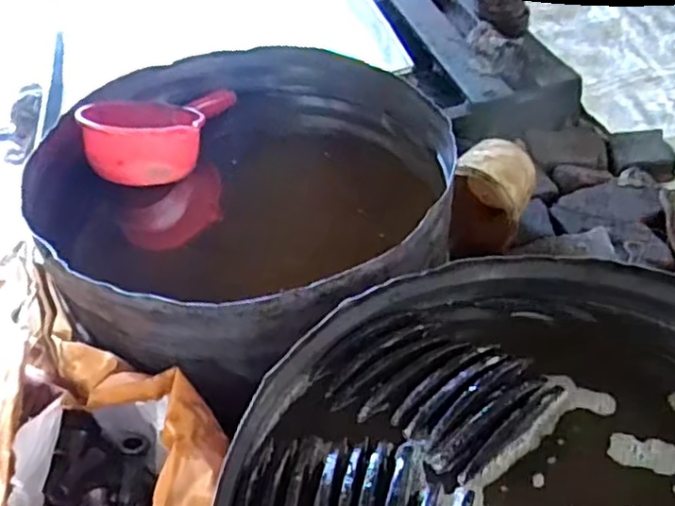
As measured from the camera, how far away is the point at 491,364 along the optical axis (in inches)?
25.80

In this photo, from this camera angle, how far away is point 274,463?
0.607 metres

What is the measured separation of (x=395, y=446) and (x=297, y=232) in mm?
512

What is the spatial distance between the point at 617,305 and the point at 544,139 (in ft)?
2.139

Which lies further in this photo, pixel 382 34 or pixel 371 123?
pixel 382 34

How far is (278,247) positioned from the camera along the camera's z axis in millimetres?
1059

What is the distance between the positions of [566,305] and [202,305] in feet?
1.237

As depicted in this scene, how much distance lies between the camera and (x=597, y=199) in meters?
1.173

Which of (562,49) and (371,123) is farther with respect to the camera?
(562,49)

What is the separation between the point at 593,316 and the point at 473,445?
0.194 m

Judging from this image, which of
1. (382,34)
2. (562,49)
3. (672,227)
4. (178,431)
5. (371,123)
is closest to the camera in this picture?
(178,431)

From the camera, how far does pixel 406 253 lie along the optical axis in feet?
2.420

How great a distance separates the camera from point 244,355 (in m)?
0.725

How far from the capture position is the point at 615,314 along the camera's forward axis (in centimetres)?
67.9

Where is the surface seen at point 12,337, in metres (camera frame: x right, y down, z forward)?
(-0.359, 0.094, 0.747)

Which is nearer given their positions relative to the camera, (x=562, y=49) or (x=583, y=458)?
(x=583, y=458)

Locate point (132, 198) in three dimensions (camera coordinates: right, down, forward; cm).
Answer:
(-27.8, -7.4, 91.3)

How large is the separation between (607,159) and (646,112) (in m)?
0.225

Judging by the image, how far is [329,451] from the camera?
24.10 inches

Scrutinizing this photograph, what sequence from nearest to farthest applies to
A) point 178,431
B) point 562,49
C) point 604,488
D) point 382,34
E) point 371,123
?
point 604,488, point 178,431, point 371,123, point 382,34, point 562,49

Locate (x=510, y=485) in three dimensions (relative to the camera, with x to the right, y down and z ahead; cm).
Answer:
(15.2, 20.5, 58.7)

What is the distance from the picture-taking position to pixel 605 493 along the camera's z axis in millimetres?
581

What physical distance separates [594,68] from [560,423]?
3.586 ft
